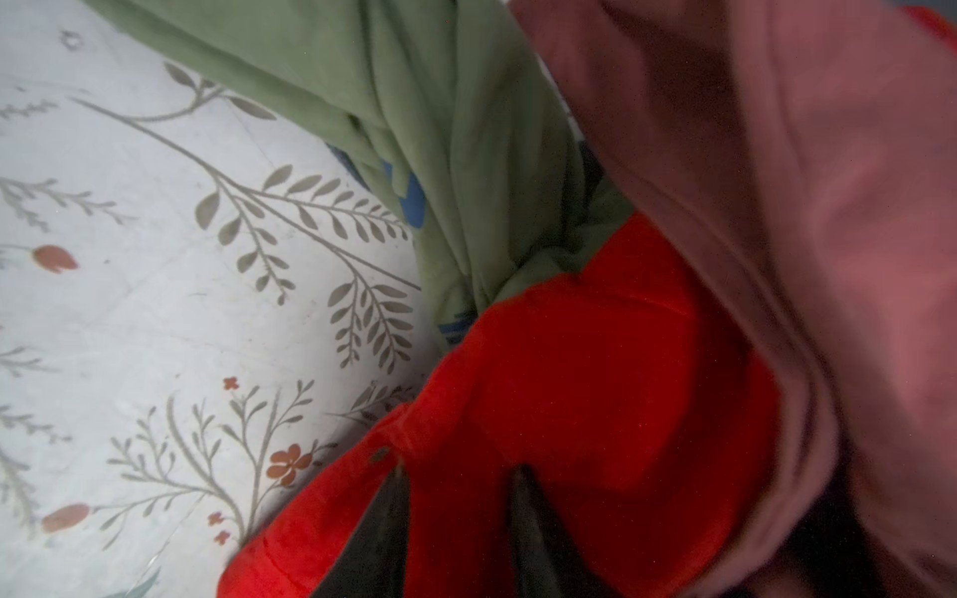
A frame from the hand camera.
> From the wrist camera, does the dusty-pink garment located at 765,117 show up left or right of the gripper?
Should be right.
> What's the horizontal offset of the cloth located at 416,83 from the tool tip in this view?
Estimate: 0.4 inches left.
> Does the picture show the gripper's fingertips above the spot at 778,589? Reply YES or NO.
YES.
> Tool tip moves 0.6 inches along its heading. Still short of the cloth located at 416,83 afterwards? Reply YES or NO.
YES.
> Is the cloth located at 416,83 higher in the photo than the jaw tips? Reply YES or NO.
YES.
